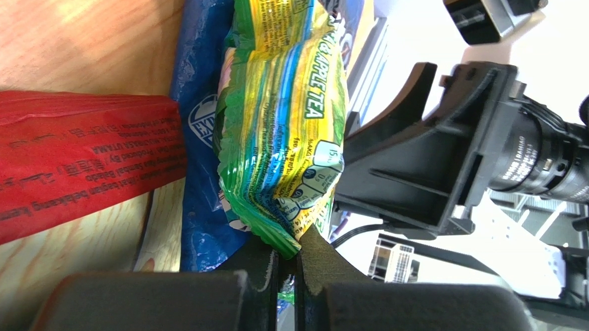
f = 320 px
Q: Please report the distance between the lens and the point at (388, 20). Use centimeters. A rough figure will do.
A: 54cm.
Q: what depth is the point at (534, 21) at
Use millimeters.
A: 191mm.
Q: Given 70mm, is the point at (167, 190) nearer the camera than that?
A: Nope.
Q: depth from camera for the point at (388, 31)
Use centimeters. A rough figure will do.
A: 55cm.
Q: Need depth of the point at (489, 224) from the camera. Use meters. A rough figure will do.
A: 0.34m.
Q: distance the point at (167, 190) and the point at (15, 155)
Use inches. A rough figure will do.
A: 2in.
